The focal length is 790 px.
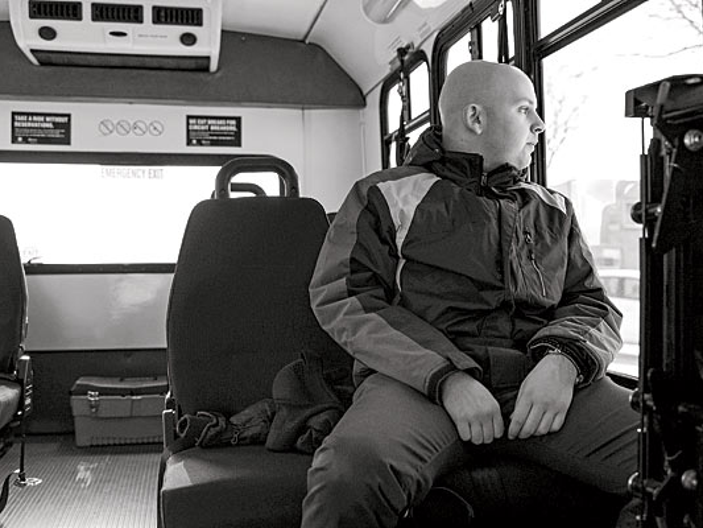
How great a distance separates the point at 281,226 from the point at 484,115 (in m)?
0.71

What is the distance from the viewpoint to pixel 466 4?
3.57 m

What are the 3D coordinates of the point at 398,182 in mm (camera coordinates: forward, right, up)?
(2060, 123, 211)

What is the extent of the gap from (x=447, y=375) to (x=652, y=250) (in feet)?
2.26

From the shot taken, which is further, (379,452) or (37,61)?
(37,61)

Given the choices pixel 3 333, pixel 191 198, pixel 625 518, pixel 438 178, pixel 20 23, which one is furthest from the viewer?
pixel 191 198

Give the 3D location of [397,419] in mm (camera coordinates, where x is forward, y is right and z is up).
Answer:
(1668, 97, -326)

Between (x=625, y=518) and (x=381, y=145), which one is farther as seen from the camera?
(x=381, y=145)

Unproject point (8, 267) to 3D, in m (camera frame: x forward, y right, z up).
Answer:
(3.95, -1.72, -0.02)

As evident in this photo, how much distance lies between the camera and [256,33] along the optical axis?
5410mm

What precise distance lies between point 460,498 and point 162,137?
13.7ft

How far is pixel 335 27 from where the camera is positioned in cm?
500

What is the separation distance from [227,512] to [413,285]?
694 mm

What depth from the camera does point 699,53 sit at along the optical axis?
215 centimetres

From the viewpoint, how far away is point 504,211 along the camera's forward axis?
6.56ft

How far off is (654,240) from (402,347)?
84 centimetres

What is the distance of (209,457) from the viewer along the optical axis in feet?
6.41

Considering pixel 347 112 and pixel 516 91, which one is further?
pixel 347 112

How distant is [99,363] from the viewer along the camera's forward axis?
5191mm

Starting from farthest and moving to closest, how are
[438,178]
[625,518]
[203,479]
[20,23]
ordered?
1. [20,23]
2. [438,178]
3. [203,479]
4. [625,518]

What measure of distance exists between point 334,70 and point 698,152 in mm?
4630

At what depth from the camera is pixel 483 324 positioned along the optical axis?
1.94m

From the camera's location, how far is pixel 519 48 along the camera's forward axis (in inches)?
121
